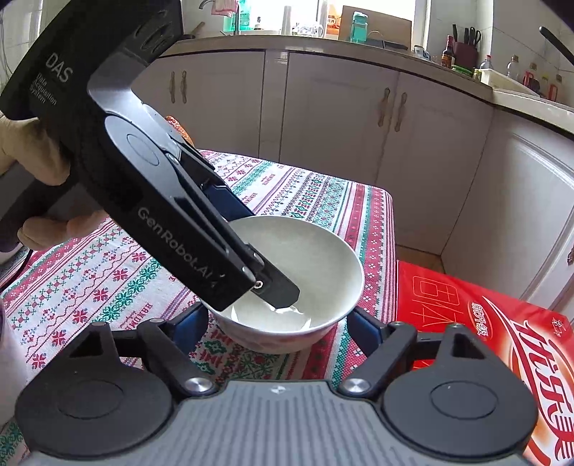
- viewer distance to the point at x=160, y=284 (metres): 0.212
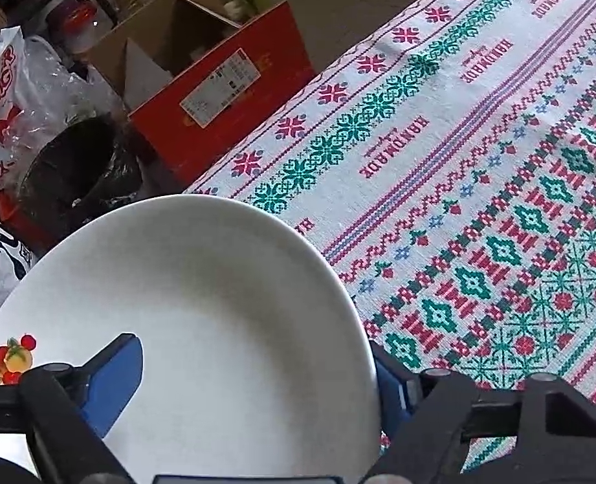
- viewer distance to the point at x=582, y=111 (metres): 0.185
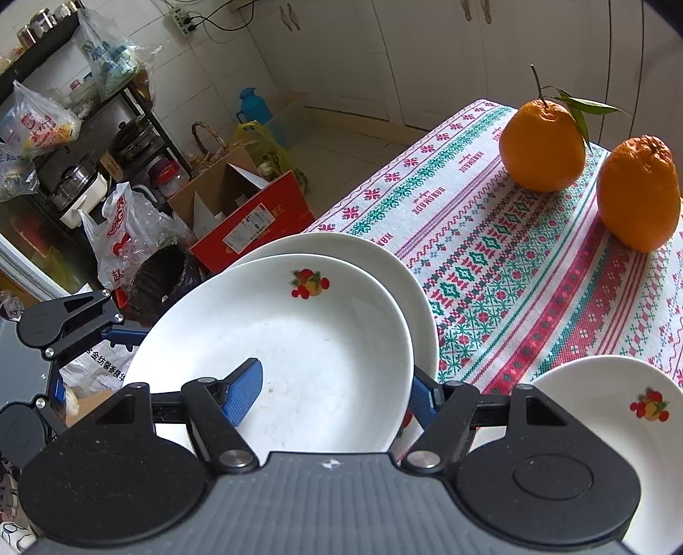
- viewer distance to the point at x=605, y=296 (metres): 0.163
